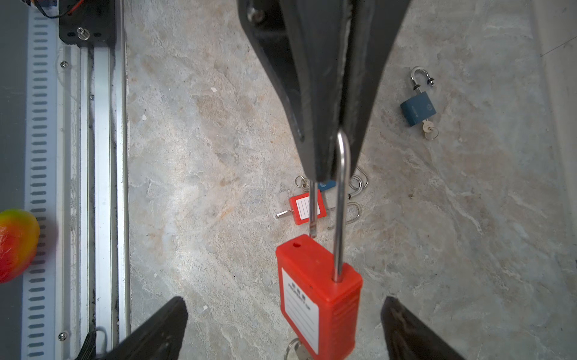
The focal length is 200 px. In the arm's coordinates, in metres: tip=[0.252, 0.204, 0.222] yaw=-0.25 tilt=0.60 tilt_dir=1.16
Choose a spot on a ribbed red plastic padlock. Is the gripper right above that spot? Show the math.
Ribbed red plastic padlock: at (319, 289)
Going straight down, the gripper lands at: (260, 248)
Gap right in the picture ≈ 0.013 m
Gap up in the picture ≈ 0.014 m (measured in the arm's xy plane; from this camera angle, the point appears below the landing spot)
Picture right, in the arm's axes = (cos(yaw), sin(yaw)) = (cos(-0.25), sin(-0.25)) = (0.969, -0.247)
Picture up, in the arm's axes = (-sin(yaw), cos(yaw)) = (0.247, 0.969)
Move = gap right × picture right + gap up × picture up = 0.013 × (0.969, -0.247) + 0.014 × (0.247, 0.969) = (0.016, 0.010) m
Goal = tip + move = (0.252, 0.204) + (0.016, 0.010) = (0.268, 0.214) m
Distance to move = √(0.016² + 0.010²) = 0.019 m
Lined up (within 0.02 m)? 0.019 < 0.02, so yes
